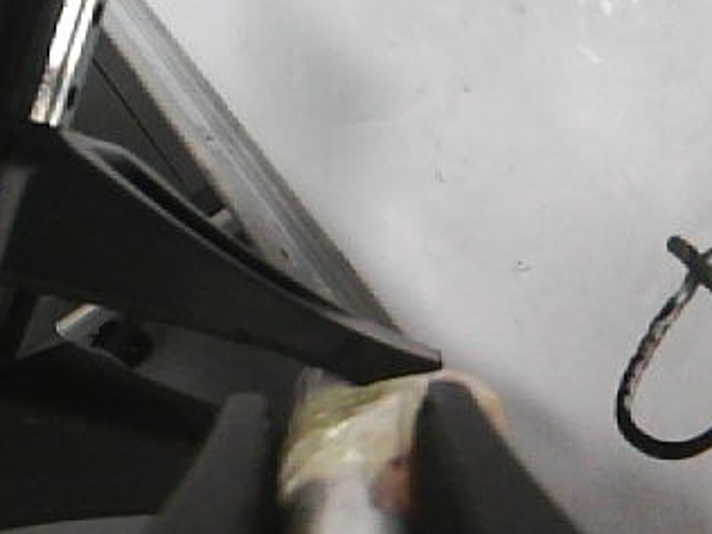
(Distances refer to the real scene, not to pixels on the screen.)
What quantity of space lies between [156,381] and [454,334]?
0.288ft

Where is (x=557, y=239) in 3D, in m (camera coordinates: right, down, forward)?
(0.043, -0.006, 0.235)

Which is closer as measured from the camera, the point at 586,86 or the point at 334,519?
the point at 334,519

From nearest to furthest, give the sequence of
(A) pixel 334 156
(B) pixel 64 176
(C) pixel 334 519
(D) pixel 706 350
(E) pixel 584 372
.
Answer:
1. (C) pixel 334 519
2. (B) pixel 64 176
3. (D) pixel 706 350
4. (E) pixel 584 372
5. (A) pixel 334 156

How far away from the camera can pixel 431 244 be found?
26.2 centimetres

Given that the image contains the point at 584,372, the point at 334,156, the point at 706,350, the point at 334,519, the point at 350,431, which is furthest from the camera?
the point at 334,156

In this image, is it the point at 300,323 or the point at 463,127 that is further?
the point at 463,127

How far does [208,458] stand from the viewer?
0.097 metres

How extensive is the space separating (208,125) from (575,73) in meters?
0.134

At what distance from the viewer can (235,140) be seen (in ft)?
1.052

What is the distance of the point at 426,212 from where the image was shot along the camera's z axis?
0.860 feet

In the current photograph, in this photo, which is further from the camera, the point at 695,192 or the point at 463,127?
the point at 463,127

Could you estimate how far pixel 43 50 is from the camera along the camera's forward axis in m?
0.176

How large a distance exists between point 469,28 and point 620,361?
0.083 meters

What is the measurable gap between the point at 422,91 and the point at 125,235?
11.3 centimetres

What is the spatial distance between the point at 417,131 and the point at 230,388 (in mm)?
102

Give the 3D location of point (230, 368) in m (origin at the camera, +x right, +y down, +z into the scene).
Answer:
(-0.020, 0.016, 0.180)

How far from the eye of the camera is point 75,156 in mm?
170

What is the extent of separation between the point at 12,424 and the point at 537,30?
0.441 feet

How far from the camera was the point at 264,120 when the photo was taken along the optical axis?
311mm

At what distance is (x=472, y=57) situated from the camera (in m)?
0.251

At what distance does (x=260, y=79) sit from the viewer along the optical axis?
0.313 metres

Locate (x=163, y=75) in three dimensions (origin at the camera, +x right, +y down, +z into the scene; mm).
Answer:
(-61, -61, 347)
